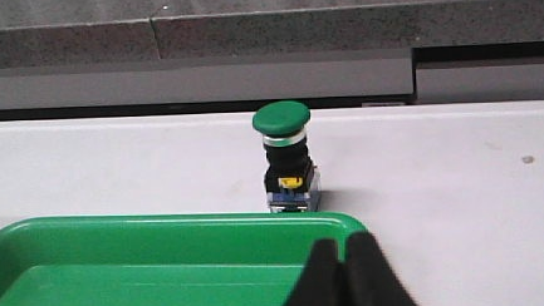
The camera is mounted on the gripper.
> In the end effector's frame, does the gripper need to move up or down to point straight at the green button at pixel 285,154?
down
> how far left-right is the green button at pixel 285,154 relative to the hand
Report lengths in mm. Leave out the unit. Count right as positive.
-39
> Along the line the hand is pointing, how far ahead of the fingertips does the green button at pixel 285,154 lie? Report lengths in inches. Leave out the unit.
10.6
